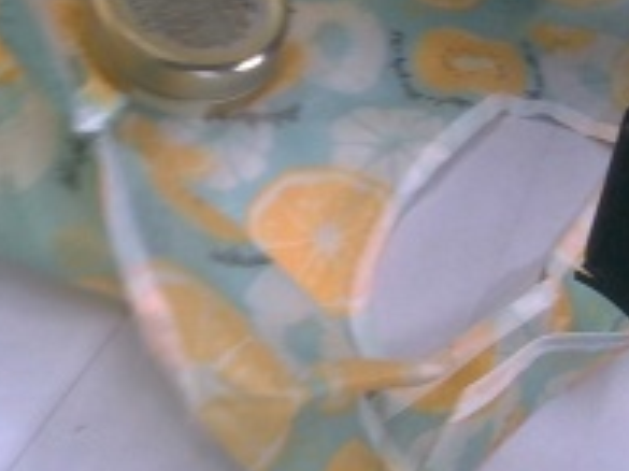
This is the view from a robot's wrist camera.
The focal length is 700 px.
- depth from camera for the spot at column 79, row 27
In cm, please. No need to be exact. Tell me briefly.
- Approximately 23 cm.
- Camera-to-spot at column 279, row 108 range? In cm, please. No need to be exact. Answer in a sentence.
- I'd say 25 cm.
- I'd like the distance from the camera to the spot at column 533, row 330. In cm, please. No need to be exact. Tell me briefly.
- Maybe 24 cm.
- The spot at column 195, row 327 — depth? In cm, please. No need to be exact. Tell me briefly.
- 16 cm, roughly.
